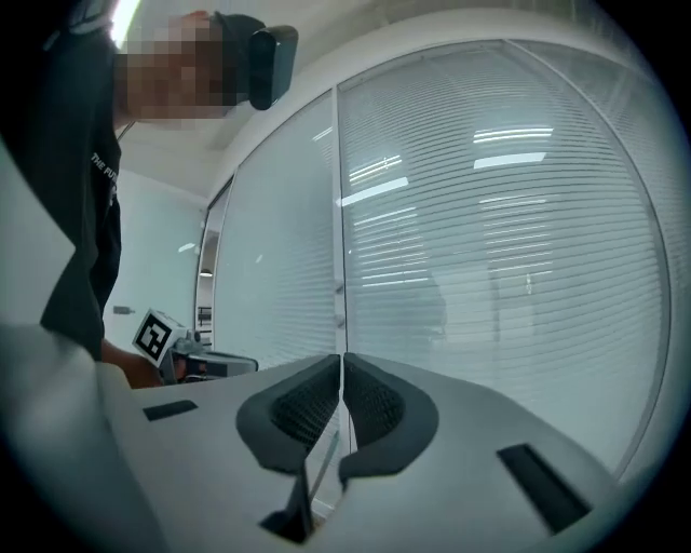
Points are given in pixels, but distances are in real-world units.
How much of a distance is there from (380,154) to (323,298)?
1.617ft

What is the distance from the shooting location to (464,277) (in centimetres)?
30.7

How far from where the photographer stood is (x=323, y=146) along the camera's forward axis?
0.595 metres

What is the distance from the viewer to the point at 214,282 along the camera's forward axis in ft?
3.345

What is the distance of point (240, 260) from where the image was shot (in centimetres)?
82.1

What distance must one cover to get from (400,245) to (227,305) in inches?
39.55

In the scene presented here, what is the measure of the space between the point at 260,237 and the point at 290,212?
222 mm

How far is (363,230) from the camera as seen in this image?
0.450m

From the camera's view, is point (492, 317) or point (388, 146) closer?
point (492, 317)

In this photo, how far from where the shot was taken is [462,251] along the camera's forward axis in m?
0.314

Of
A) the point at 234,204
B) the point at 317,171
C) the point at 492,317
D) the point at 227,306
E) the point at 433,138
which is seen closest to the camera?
the point at 492,317

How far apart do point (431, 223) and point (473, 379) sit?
0.373 metres

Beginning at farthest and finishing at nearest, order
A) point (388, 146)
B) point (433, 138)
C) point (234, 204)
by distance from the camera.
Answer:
point (234, 204) > point (388, 146) > point (433, 138)

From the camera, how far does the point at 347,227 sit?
0.479 m

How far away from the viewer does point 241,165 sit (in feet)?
3.715

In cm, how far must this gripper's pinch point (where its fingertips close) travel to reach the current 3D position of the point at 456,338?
32.8

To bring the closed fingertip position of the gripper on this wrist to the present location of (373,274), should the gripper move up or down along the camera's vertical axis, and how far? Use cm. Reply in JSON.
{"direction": "up", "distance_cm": 5.1}

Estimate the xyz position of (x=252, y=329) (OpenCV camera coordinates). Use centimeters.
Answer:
(-43.3, 26.2, 68.7)

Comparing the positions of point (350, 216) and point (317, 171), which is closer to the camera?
point (350, 216)

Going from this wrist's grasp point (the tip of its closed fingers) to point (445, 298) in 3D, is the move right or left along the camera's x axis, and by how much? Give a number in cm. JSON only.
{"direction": "right", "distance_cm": 22.9}

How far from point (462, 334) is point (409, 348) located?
0.123m

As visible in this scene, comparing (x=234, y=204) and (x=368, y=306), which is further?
(x=234, y=204)

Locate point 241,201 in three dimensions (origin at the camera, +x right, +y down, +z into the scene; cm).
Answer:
(-70.3, -49.8, 95.4)

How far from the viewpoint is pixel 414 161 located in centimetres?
39.0

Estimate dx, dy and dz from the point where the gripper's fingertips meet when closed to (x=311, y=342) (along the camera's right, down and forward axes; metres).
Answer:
(-0.098, 0.168, 0.389)

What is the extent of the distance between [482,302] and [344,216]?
1.402ft

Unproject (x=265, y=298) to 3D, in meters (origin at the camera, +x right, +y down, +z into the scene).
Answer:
(-0.336, 0.104, 0.650)
